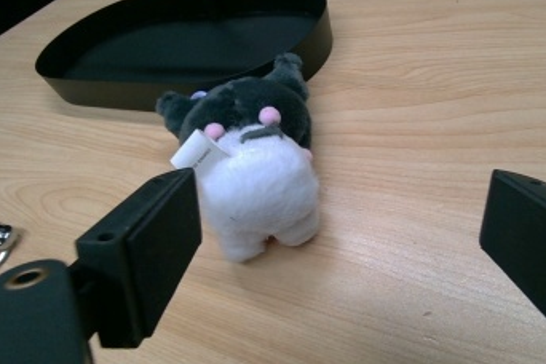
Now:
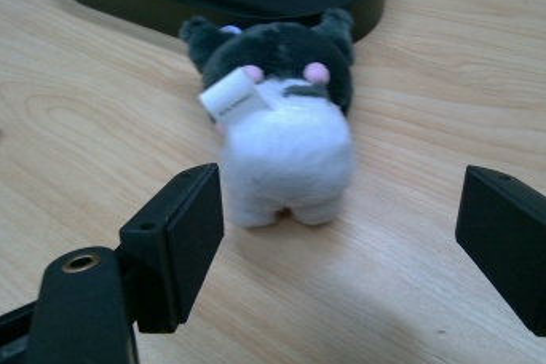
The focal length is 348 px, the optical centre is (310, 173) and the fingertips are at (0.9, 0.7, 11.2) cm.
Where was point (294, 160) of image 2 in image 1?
[259, 193]
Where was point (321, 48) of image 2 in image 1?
[271, 93]
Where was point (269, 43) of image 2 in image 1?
[225, 101]
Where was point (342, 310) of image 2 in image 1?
[336, 315]
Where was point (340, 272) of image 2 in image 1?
[330, 281]
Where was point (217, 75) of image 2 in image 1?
[185, 139]
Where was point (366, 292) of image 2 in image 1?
[355, 294]
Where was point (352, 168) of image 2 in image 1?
[316, 188]
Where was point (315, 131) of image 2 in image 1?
[271, 165]
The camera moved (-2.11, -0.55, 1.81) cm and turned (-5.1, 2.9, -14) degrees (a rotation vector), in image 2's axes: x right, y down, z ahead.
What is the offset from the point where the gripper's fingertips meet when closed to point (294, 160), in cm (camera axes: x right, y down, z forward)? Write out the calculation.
Same point in image 1: (259, 193)
Lens distortion: small
Corrected for the turn = (259, 193) rotated by (5.1, -2.9, 14) degrees = (241, 147)
Parallax in x = 241 - 294 = -53 px
Pixels from centre = 241 - 310 = -69 px
Depth = (focal length * move right - pixels from centre * move ahead) / parallax = (348 * (-2.11) - (-69) * 1.81) / (-53) = (-734.28 - (-124.89)) / (-53) = -609.39 / (-53) = 11.5 cm
Right of the camera = (x - centre x) * depth / focal length = (294 - 310) * 11.5 / 348 = -0.5 cm
Down from the camera = (y - centre y) * depth / focal length = (160 - 173) * 11.5 / 348 = -0.4 cm
From the fingertips = (right, down, depth) - fingertips = (-0.5, -0.4, 11.5) - (0.9, 0.7, 11.2) = (-1.4, -1.1, 0.3) cm
Between the fingers? maybe
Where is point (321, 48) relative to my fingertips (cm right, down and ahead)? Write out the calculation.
Same point in image 1: (271, 93)
Lens distortion: small
Corrected for the turn = (271, 93) rotated by (5.1, -2.9, 14) degrees = (277, 50)
Parallax in x = 277 - 321 = -44 px
Pixels from centre = 277 - 310 = -33 px
Depth = (focal length * move right - pixels from centre * move ahead) / parallax = (348 * (-2.11) - (-33) * 1.81) / (-44) = (-734.28 - (-59.73)) / (-44) = -674.55 / (-44) = 15.3 cm
Right of the camera = (x - centre x) * depth / focal length = (321 - 310) * 15.3 / 348 = 0.5 cm
Down from the camera = (y - centre y) * depth / focal length = (48 - 173) * 15.3 / 348 = -5.5 cm
From the fingertips = (right, down, depth) - fingertips = (0.5, -5.5, 15.3) - (0.9, 0.7, 11.2) = (-0.4, -6.2, 4.1) cm
Between the fingers? no
